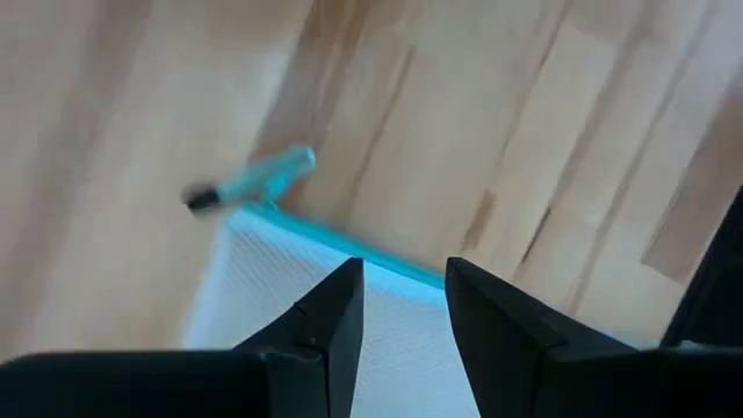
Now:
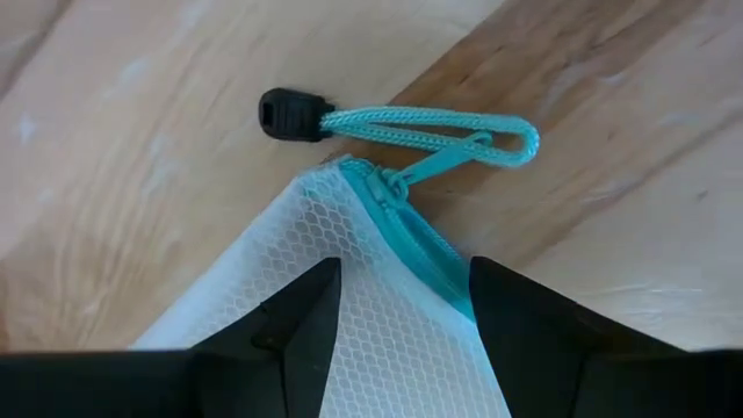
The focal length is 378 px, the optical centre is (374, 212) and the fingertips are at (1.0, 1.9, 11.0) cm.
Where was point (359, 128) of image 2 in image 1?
[239, 188]
